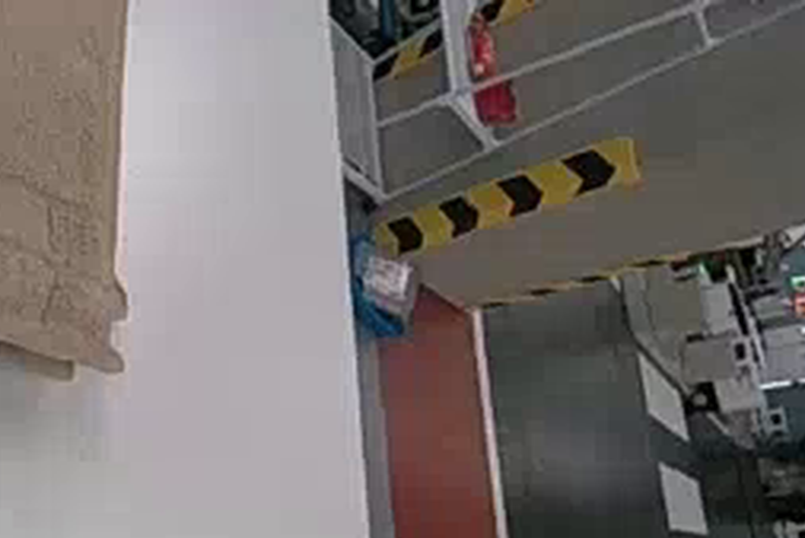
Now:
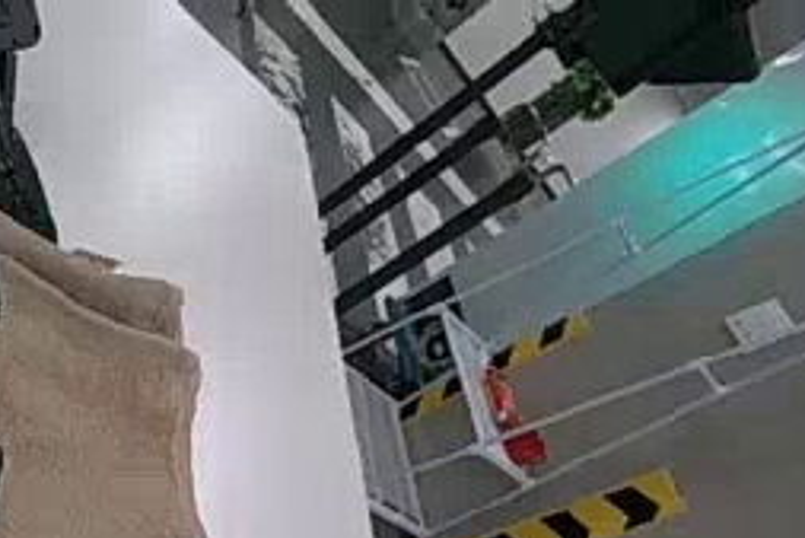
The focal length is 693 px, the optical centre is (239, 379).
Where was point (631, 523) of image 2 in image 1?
[584, 187]
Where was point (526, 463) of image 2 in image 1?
[493, 121]
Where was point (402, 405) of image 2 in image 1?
[376, 63]
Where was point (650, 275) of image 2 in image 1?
out of view
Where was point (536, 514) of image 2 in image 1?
[493, 178]
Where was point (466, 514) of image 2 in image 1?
[425, 178]
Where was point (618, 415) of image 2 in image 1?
[598, 74]
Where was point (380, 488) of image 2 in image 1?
[343, 146]
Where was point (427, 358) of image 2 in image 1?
[410, 10]
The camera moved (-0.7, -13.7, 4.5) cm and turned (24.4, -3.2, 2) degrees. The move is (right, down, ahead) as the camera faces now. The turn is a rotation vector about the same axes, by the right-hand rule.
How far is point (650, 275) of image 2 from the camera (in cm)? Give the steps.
In image 1: out of view, so can't triangulate
Estimated depth: about 212.7 cm
